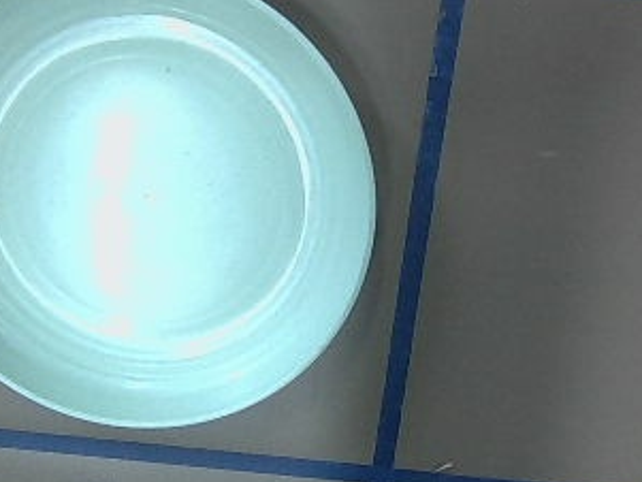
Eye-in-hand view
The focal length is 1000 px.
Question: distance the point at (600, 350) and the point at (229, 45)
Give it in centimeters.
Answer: 21.5 cm

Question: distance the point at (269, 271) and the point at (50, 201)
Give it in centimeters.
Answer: 9.9 cm

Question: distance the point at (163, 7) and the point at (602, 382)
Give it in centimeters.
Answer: 25.7 cm

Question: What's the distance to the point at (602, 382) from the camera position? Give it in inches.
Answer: 18.1 in

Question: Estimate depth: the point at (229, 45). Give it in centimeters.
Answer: 40.6 cm

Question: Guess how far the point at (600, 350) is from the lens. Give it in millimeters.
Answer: 454 mm

